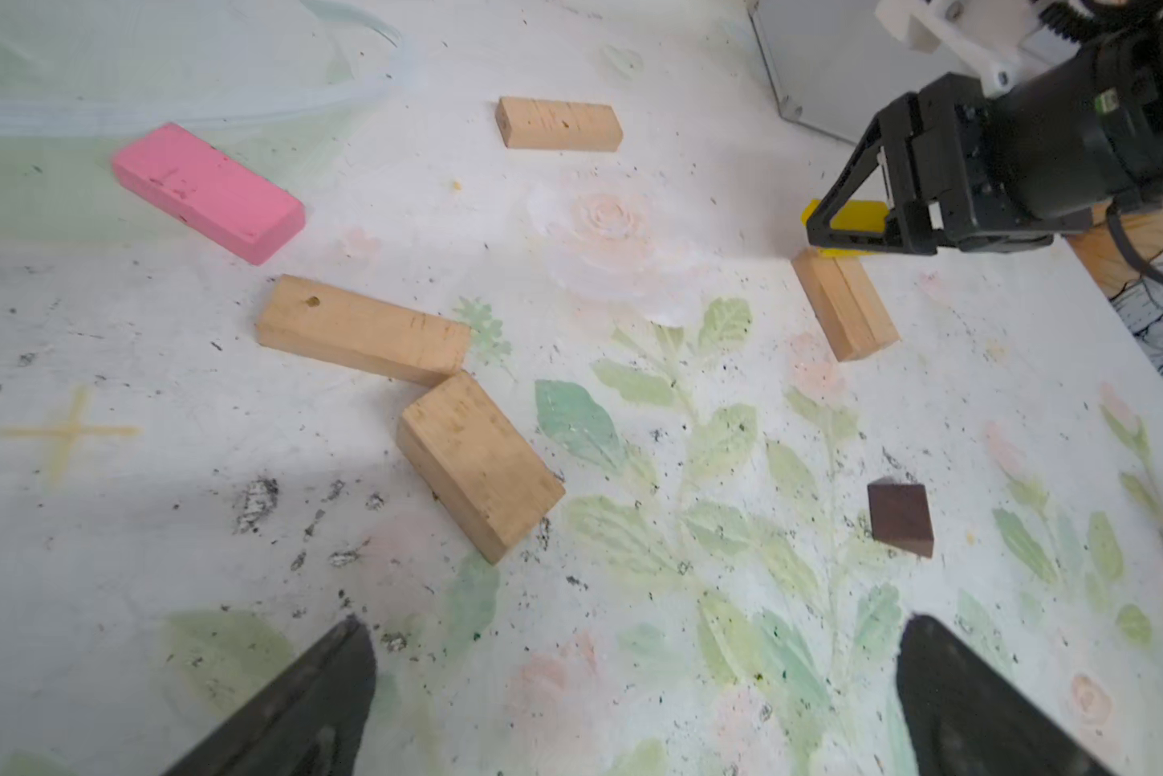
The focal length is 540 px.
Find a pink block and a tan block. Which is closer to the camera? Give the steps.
Pink block: pixel (228, 203), depth ≈ 21.9 cm
Tan block: pixel (469, 454), depth ≈ 19.5 cm
Depths: 19.5 < 21.9
Answer: tan block
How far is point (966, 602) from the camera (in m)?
0.29
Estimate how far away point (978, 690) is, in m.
0.08
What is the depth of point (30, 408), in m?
0.17
